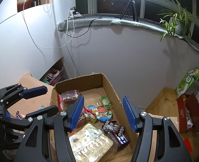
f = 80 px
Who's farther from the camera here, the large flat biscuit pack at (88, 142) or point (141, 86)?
Point (141, 86)
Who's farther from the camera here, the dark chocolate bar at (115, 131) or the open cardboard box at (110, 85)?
The open cardboard box
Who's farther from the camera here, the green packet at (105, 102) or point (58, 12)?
Point (58, 12)
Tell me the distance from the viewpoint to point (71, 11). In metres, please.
0.544 metres
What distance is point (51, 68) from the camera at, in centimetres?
76.0 centimetres
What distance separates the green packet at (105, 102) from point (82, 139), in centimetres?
13.5 centimetres
